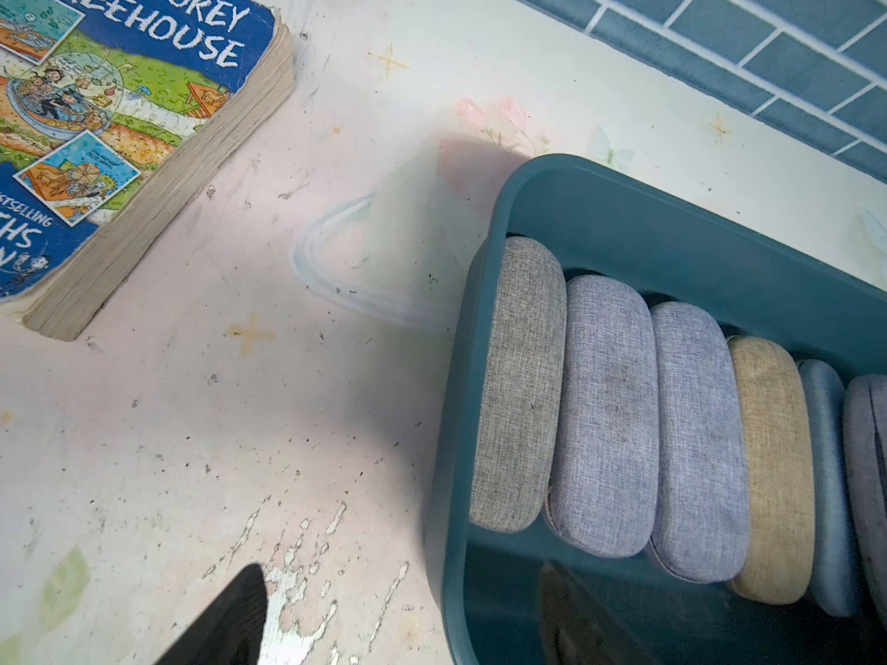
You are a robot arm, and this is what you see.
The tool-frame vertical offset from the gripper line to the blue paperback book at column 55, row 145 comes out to 9.0 centimeters up.
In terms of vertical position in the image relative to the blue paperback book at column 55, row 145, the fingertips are further down.
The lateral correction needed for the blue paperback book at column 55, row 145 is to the left.
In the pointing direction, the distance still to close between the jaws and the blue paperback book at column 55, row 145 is 13.5 centimeters.
